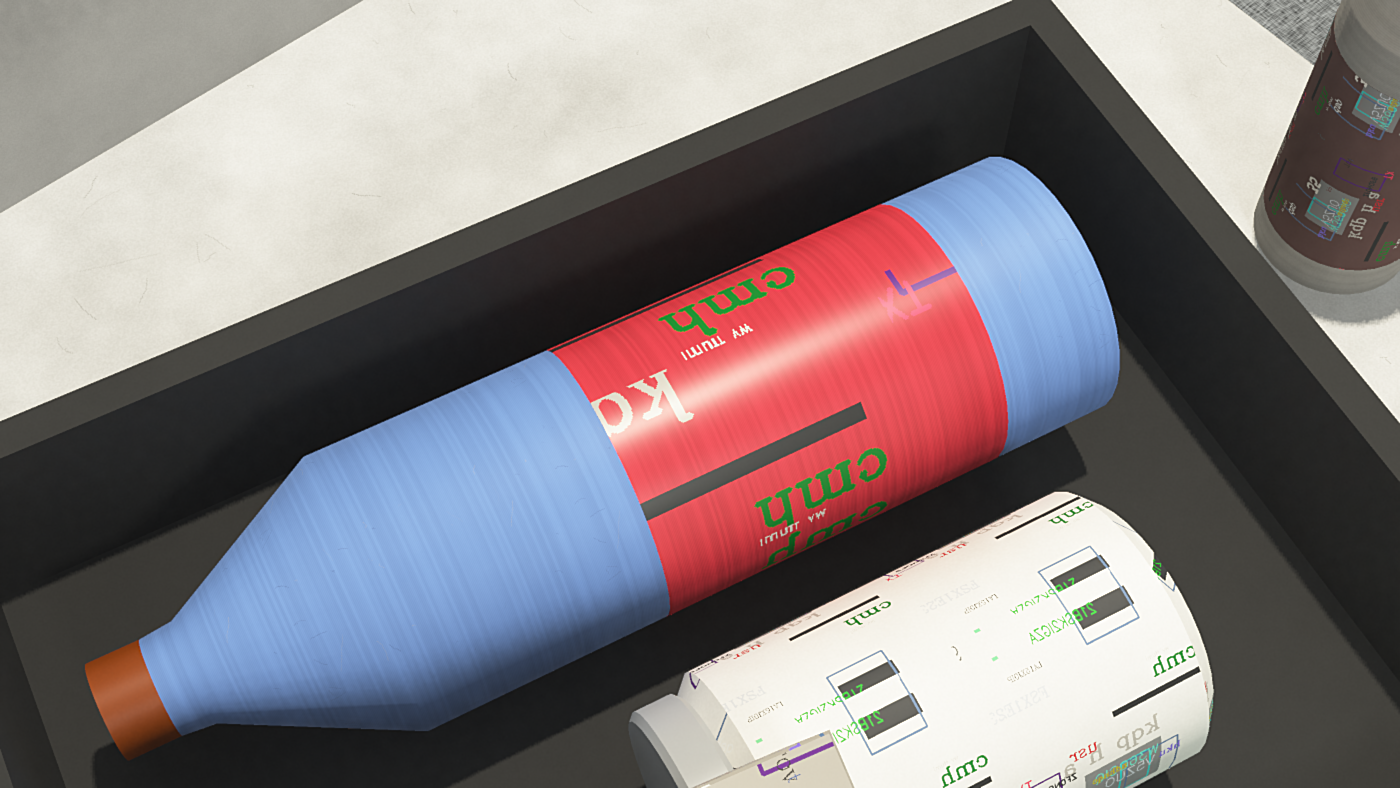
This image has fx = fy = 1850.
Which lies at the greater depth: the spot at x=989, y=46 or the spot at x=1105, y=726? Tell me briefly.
Probably the spot at x=989, y=46.

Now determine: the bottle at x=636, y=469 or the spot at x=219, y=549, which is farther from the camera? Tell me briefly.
The spot at x=219, y=549 is farther.

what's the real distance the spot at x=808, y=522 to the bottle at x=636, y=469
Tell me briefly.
They're about 58 millimetres apart.

